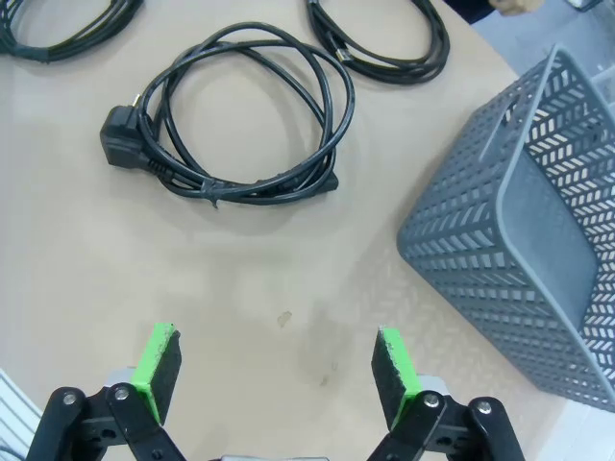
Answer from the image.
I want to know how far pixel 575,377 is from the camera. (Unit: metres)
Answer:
0.215m.
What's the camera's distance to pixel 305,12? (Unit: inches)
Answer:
11.3in.
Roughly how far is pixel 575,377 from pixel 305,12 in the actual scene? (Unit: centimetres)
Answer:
41.1cm.
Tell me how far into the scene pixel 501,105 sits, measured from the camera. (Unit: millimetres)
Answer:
251mm.
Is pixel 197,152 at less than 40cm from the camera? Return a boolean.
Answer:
True
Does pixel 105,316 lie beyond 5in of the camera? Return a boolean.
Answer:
True
